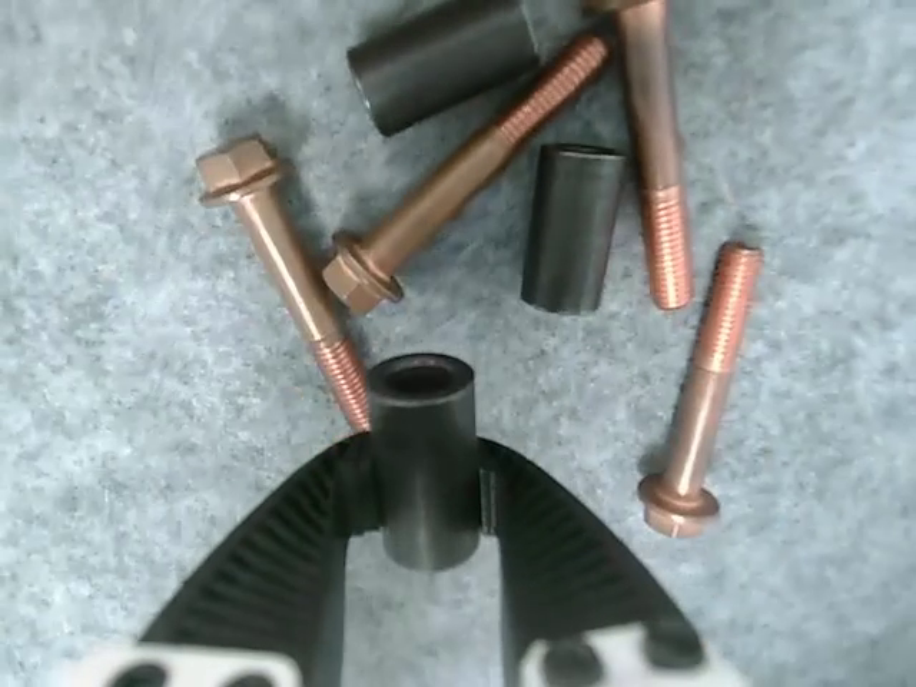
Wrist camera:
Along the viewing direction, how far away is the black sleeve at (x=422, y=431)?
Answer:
I'd say 11.0 cm.
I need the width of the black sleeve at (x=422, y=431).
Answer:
The black sleeve at (x=422, y=431): about 1.8 cm.
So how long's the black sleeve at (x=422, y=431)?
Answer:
3.9 cm or so.
